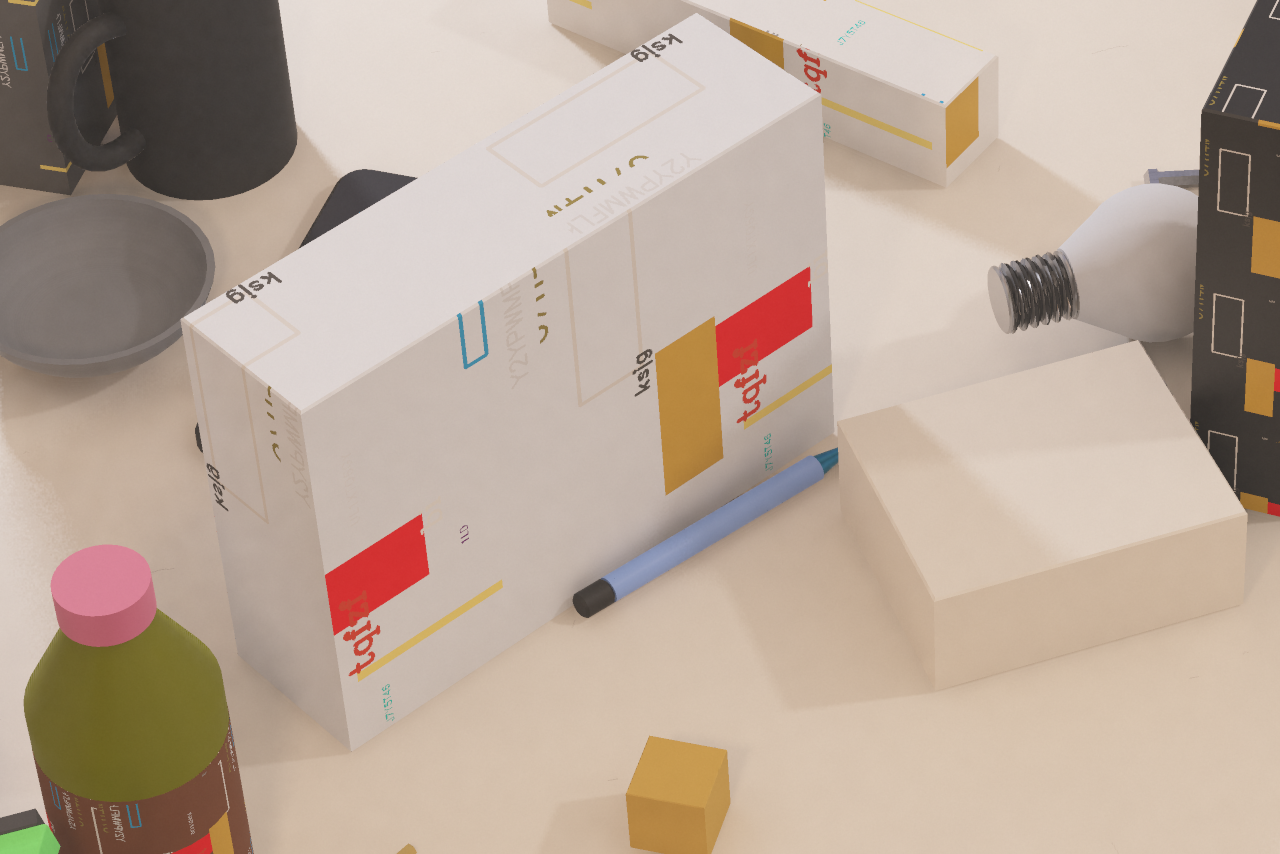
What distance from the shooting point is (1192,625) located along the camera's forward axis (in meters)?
1.520

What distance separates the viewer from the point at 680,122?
4.870ft

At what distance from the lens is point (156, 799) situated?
4.471 feet

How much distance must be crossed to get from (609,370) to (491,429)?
0.051m

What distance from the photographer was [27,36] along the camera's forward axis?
166.6cm

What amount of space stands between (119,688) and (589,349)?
21.8 cm

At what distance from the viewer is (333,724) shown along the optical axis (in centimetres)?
149.9

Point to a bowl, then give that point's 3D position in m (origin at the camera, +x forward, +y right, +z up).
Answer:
[98,283], at (1.674, -0.201, 0.053)

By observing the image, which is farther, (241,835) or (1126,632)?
(1126,632)

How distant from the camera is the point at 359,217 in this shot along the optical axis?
145.9 cm

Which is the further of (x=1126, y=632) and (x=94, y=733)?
(x=1126, y=632)

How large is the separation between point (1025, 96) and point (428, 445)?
15.00 inches

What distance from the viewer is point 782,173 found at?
4.919ft

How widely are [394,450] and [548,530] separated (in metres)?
0.095

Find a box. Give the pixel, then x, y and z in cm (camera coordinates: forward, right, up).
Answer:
(516,375), at (145.7, -4.0, 1.7)

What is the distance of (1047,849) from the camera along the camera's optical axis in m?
1.452

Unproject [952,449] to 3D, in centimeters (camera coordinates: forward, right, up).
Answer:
(152.5, 10.6, -0.8)

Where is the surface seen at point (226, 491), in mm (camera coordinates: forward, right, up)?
(1470, -135, -21)

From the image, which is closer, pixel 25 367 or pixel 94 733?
pixel 94 733
